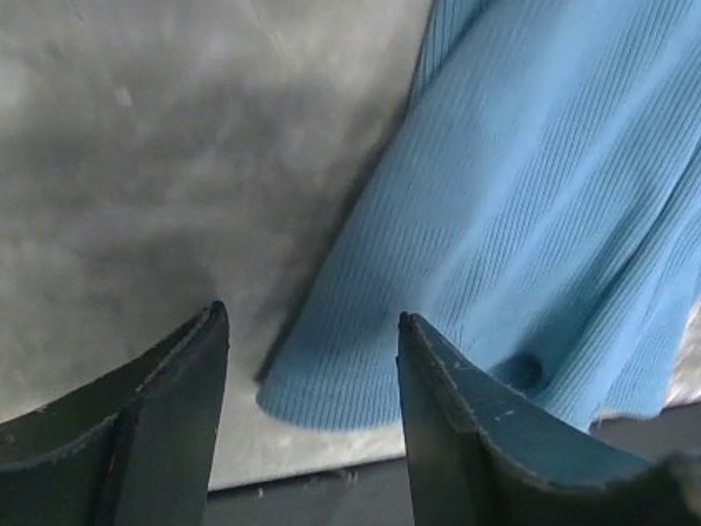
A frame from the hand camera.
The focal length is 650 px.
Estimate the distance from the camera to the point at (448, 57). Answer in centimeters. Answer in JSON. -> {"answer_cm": 13.4}
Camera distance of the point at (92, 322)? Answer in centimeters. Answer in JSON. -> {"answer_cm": 13.7}
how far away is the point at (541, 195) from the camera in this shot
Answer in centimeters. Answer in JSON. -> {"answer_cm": 16.0}
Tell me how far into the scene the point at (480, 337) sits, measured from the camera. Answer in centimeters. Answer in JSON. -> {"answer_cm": 18.9}
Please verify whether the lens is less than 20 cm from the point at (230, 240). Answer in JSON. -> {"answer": true}
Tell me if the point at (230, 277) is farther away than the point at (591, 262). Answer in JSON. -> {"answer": false}
